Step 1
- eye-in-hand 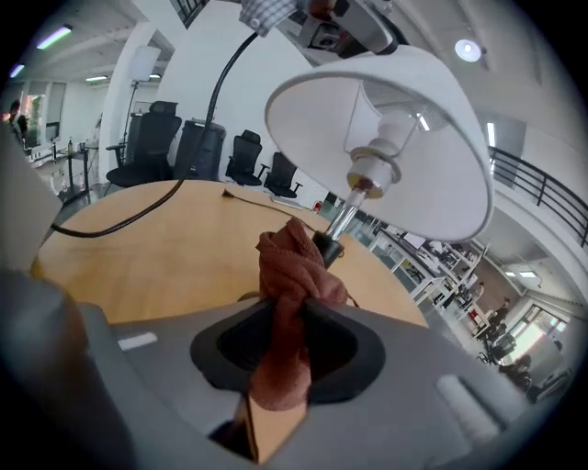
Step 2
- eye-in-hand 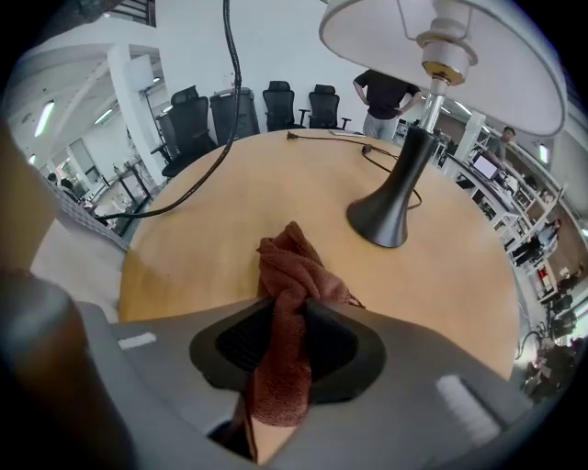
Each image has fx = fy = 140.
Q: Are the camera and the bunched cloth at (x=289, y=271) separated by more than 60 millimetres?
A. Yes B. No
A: A.
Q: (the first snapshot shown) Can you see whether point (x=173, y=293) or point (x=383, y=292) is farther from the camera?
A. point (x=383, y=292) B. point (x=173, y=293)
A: A.
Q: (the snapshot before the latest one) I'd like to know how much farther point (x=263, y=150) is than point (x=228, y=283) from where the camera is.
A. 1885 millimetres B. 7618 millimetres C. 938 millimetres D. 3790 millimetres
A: A.
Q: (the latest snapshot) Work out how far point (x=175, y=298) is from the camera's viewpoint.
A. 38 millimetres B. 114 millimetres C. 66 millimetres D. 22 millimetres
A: B.
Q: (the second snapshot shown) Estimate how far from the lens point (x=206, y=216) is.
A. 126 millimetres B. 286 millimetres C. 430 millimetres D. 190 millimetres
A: D.
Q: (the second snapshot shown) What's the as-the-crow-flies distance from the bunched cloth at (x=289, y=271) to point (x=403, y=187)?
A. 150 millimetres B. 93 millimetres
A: A.
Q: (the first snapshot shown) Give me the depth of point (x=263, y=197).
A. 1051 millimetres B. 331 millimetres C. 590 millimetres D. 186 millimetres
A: C.
